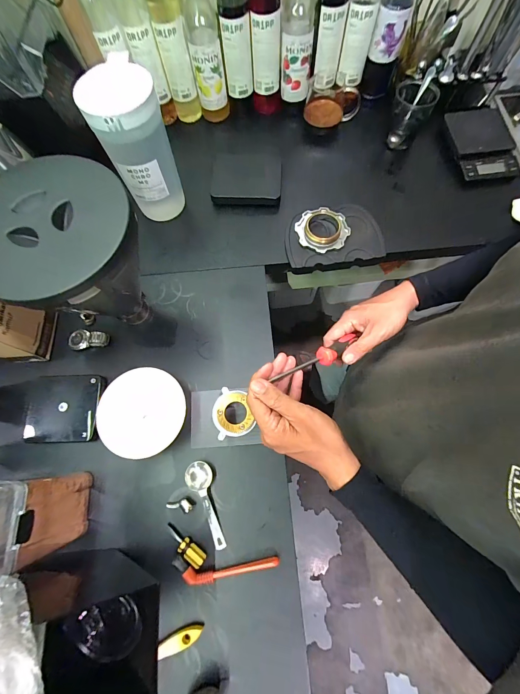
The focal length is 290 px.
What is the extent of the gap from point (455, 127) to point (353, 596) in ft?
5.372

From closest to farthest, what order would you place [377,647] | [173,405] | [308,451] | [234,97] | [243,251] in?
[308,451]
[173,405]
[243,251]
[234,97]
[377,647]

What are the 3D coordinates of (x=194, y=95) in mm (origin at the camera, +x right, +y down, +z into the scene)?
(-155, -595, 682)

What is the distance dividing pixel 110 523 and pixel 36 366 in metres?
0.320

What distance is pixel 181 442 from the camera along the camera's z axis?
1.677 ft

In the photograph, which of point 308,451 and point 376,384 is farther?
point 376,384

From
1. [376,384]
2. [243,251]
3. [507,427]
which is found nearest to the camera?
[507,427]

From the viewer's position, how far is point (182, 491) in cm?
48.7

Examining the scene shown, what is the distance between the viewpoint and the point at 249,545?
46.0 centimetres

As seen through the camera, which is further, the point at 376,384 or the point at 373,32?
the point at 373,32

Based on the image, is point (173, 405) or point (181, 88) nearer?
point (173, 405)

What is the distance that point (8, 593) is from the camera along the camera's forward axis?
266 millimetres

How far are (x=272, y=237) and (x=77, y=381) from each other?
0.487 meters

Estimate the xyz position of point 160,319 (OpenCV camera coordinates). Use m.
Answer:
(-0.199, -0.056, 0.579)

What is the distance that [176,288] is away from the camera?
598mm

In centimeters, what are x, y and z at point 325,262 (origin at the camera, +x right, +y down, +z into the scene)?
(13.9, -17.9, 61.4)

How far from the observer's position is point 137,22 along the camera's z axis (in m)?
0.561

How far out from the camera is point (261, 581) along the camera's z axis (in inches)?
17.63

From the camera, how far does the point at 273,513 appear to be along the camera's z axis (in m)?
0.476

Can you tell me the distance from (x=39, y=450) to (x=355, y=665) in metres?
1.453

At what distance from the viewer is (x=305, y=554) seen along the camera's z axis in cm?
125.8

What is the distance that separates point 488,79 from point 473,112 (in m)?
0.088

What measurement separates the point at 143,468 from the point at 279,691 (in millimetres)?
360
